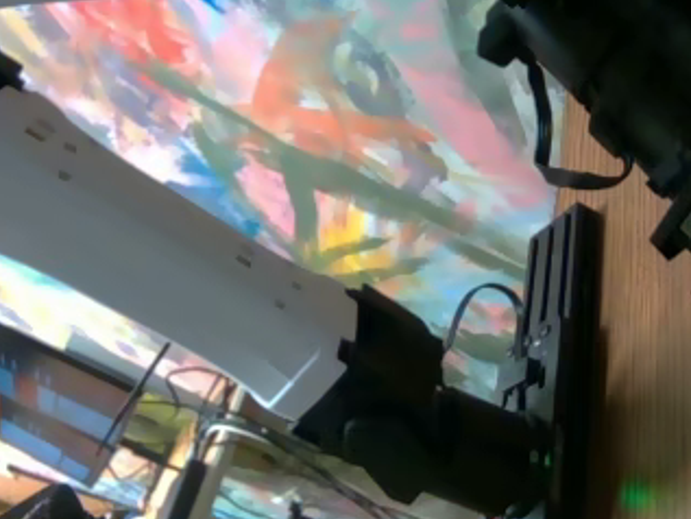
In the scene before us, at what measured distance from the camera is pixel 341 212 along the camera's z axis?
1.22 metres

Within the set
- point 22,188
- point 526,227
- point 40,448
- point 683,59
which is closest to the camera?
point 683,59

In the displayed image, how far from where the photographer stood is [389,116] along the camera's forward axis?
1022 millimetres

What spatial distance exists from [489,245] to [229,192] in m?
0.46

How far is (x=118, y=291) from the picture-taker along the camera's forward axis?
0.33 m

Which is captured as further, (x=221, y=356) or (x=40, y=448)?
(x=40, y=448)

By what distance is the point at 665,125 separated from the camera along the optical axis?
0.23 meters

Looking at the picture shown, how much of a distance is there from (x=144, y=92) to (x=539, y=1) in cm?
94.8

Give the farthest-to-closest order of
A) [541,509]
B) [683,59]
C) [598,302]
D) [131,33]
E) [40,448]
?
[40,448] → [131,33] → [598,302] → [541,509] → [683,59]

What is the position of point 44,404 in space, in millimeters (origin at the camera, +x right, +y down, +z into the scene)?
(-765, 373, 1900)

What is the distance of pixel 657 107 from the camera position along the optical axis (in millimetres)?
234

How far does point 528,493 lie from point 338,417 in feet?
0.40

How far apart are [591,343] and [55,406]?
1.74m

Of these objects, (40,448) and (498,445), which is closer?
(498,445)

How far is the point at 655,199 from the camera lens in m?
0.45

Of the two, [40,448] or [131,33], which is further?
[40,448]

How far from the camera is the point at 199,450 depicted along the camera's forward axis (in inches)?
60.70

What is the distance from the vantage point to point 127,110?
115.4 cm

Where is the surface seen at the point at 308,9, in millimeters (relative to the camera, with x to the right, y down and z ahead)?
(-45, -319, 914)

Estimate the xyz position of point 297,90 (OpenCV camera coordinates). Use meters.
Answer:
(-0.065, -0.242, 1.027)

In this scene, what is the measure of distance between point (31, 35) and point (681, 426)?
41.35 inches

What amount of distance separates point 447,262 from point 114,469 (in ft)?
5.34

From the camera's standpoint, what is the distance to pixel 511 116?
37.78 inches
